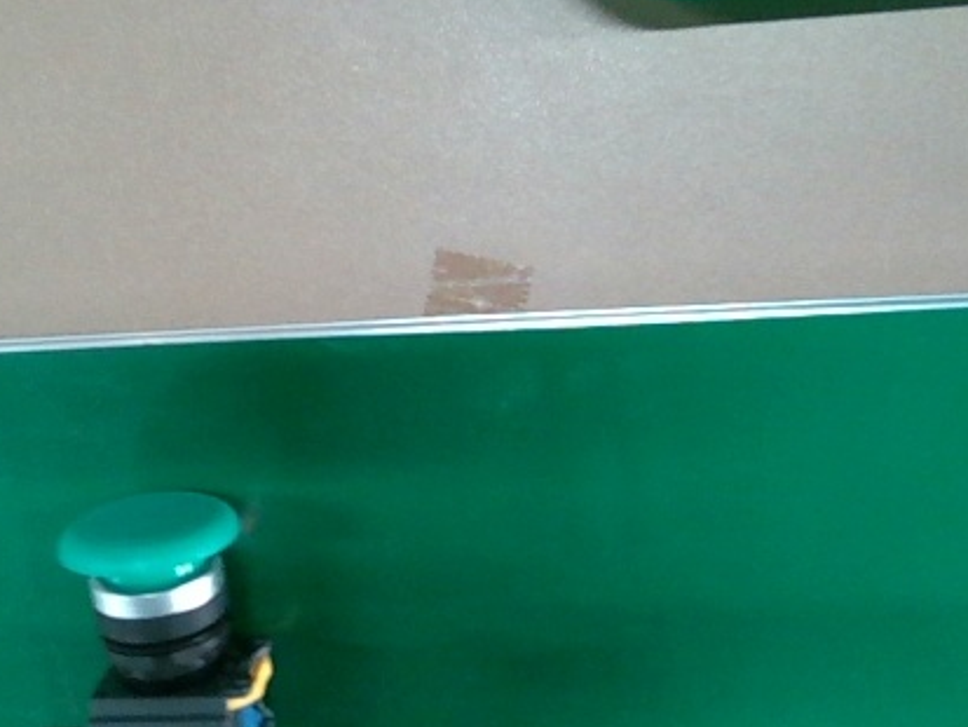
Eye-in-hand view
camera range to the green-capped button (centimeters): 19.7
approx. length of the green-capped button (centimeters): 4.0
